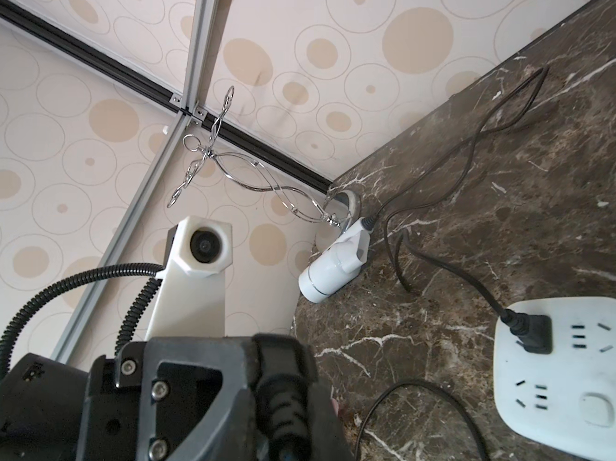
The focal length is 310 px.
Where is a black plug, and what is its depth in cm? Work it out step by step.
Pixel: (530, 327)
Edges: (524, 347), (529, 314)
Size in pixels = √((529 - 524)² + (347 - 314)²) = 33 px
Real size ≈ 2.6 cm
Depth = focal length × real size / size in pixels = 310 × 2.6 / 33 = 24.4 cm
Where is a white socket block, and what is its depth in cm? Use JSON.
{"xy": [588, 398], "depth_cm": 20.1}
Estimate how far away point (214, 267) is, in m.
0.196
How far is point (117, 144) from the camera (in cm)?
74.5
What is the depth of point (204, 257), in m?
0.198
